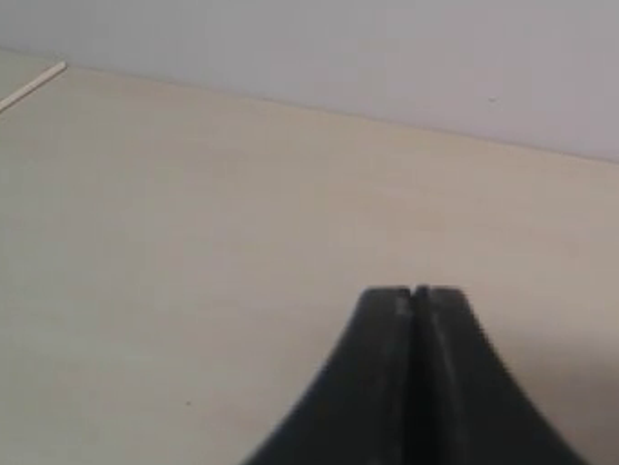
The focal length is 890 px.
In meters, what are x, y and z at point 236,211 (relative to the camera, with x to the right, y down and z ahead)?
(-0.045, -0.013, 0.571)

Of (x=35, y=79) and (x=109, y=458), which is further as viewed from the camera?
(x=35, y=79)

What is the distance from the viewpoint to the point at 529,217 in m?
0.590

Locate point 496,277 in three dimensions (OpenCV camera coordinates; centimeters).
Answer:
(11.0, 2.7, 52.7)

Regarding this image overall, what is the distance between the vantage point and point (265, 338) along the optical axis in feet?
1.532

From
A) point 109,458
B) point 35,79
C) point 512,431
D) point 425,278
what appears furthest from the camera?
point 35,79

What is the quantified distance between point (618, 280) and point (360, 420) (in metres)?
0.483

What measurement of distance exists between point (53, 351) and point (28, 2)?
0.370 metres

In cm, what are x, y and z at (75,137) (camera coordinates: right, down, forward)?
(-16.2, -6.8, 64.6)

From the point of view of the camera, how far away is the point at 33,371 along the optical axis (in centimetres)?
44.1

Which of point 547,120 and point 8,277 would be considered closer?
point 8,277

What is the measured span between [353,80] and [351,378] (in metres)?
0.606

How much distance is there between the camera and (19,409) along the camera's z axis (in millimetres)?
419

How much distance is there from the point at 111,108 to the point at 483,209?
0.293m

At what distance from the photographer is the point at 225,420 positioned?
41.9 cm

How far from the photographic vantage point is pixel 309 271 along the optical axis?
0.519m

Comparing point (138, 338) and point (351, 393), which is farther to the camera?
point (138, 338)

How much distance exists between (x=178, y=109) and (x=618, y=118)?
0.335 m

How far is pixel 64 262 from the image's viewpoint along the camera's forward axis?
51.5 centimetres

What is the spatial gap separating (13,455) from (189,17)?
387mm

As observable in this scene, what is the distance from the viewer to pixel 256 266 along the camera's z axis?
521 mm

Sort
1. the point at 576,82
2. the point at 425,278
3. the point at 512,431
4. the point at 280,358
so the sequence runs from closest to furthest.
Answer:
1. the point at 512,431
2. the point at 280,358
3. the point at 425,278
4. the point at 576,82

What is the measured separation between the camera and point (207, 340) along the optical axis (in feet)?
1.521
